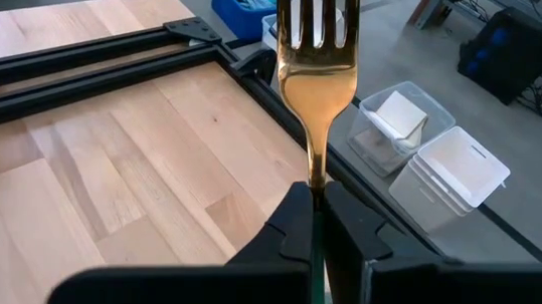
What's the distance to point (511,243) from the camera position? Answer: Point (511,243) has a depth from the camera of 159.3 cm.
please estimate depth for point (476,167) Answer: Point (476,167) is at a depth of 143.0 cm.
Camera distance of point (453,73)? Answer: From the viewpoint of this photo, point (453,73) is 258.7 cm away.
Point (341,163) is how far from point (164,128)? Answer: The estimated distance from point (341,163) to point (164,128) is 21.4 cm.
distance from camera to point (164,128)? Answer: In this image, the depth of point (164,128) is roughly 38.3 cm.
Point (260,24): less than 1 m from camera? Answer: nope
